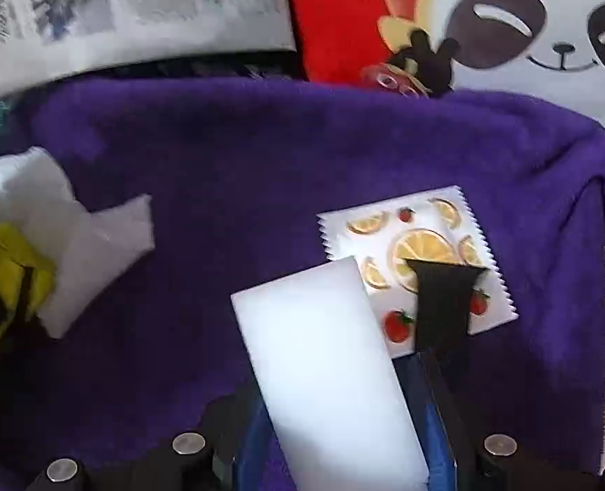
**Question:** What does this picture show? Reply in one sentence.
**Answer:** A view from above a gripper shows a pale block between its jaws over purple fabric, with a fruit-patterned packet, something white and crumpled, and printed paper around it.

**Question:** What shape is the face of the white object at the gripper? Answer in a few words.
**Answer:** A long rectangle

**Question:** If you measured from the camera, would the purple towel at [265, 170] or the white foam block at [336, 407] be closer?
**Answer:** white foam block

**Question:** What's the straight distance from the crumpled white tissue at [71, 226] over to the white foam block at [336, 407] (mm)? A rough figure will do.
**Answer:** 158

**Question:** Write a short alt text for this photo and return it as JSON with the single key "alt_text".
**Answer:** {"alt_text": "A gripper with a white block between its jaws above a purple cloth, near a packet printed with fruit"}

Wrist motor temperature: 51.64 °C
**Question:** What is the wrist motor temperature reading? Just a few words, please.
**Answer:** 51.64 °C

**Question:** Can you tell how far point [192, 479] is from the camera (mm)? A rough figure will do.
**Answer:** 69

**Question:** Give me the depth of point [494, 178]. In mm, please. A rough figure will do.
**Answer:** 164

